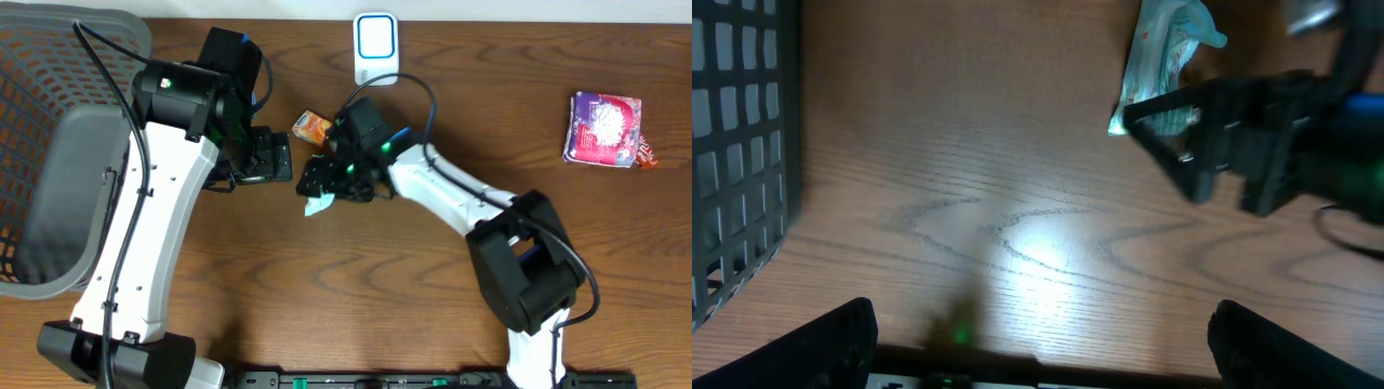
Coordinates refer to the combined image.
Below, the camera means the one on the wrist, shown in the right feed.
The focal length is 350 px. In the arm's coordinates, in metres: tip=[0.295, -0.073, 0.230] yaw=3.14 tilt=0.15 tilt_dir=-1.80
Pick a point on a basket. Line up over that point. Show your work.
Basket: at (735, 162)
Spot straight below the gripper: (1031, 152)
Gap right in the picture ≈ -0.195 m
Gap up in the picture ≈ 0.011 m, ignoring height (the point only appears below the landing spot because of the viewpoint)
Picture right, in the arm's axes = (cos(yaw), sin(yaw)) = (cos(3.14), sin(3.14)) = (-1.000, 0.002)
Picture up, in the arm's axes = (-sin(yaw), cos(yaw)) = (-0.002, -1.000)
Move = gap right · picture right + gap up · picture up = -0.195 · (-1.000, 0.002) + 0.011 · (-0.002, -1.000) = (0.195, -0.011) m
Goal = tip + move = (0.295, -0.073) + (0.195, -0.011) = (0.490, -0.084) m
Distance to move = √(0.195² + (-0.011)²) = 0.195 m
Lined up already (within 0.02 m)? 0.195 ≥ 0.02, so no
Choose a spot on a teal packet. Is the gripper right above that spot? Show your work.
Teal packet: at (1162, 65)
Spot straight below the gripper: (1031, 152)
Gap right in the picture ≈ 0.096 m
Gap up in the picture ≈ 0.075 m
Picture right, in the arm's axes = (cos(yaw), sin(yaw)) = (cos(3.14), sin(3.14)) = (-1.000, 0.002)
Picture up, in the arm's axes = (-sin(yaw), cos(yaw)) = (-0.002, -1.000)
Move = gap right · picture right + gap up · picture up = 0.096 · (-1.000, 0.002) + 0.075 · (-0.002, -1.000) = (-0.096, -0.075) m
Goal = tip + move = (0.295, -0.073) + (-0.096, -0.075) = (0.199, -0.148) m
Distance to move = √((-0.096)² + (-0.075)²) = 0.122 m
Lined up (within 0.02 m)? 0.122 ≥ 0.02, so no
